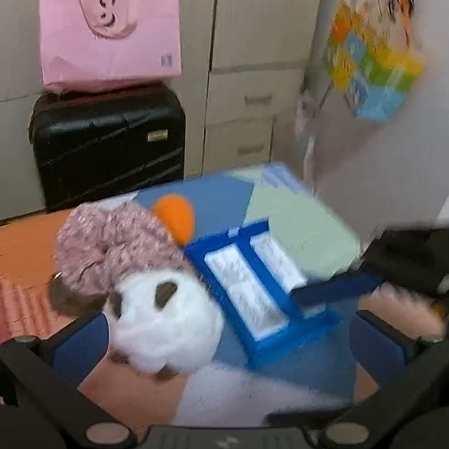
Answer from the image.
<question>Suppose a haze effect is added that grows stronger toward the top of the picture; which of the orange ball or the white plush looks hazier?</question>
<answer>The orange ball.</answer>
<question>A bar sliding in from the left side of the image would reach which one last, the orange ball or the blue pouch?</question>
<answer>The blue pouch.</answer>
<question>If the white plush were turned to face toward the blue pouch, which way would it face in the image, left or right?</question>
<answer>Right.</answer>
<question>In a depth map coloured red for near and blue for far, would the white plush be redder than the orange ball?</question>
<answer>Yes.</answer>
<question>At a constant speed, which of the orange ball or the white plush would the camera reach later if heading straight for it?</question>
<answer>The orange ball.</answer>
